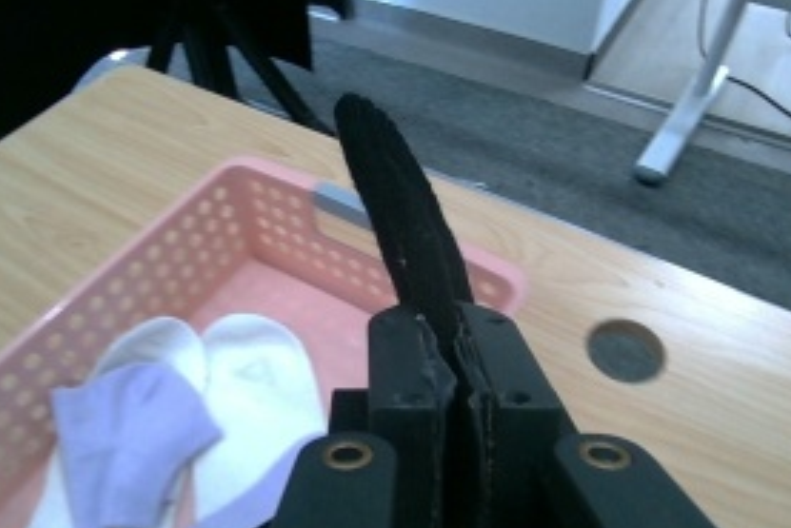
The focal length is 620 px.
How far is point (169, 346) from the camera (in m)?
0.383
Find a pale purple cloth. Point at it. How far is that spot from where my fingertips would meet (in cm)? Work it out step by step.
Where the fingertips would meet: at (430, 355), depth ~ 11.2 cm
Pale purple cloth: at (135, 426), depth ~ 35.2 cm
Ahead = object depth - fingertip depth = 35.2 - 11.2 = 24.0 cm
Right of the fingertips ~ -14.8 cm
Down from the fingertips ~ 5.5 cm
Straight-line distance = sqrt(ahead**2 + right**2 + down**2) = sqrt(24.0**2 + (-14.8)**2 + 5.5**2) = 28.7 cm
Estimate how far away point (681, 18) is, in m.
1.772
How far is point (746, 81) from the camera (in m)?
1.598
